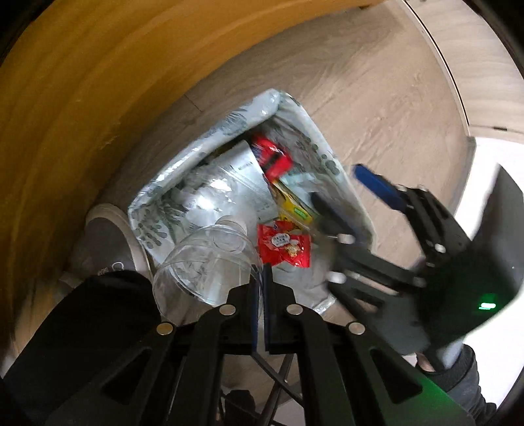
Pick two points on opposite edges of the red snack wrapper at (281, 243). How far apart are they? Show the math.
Physical span ≈ 8.9 cm
Opposite edges: (258, 243), (310, 244)
Span in pixels = √((310 - 258)² + (244 - 243)²) = 52 px
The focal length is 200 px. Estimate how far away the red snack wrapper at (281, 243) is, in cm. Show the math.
Distance from the camera = focal length × physical span / span in pixels = 200 × 8.9 / 52 = 34.2 cm
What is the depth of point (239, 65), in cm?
30.4
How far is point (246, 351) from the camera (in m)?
0.07
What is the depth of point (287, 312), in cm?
7.7
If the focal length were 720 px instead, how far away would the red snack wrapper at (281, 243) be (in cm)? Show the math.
Distance from the camera = focal length × physical span / span in pixels = 720 × 8.9 / 52 = 123.2 cm
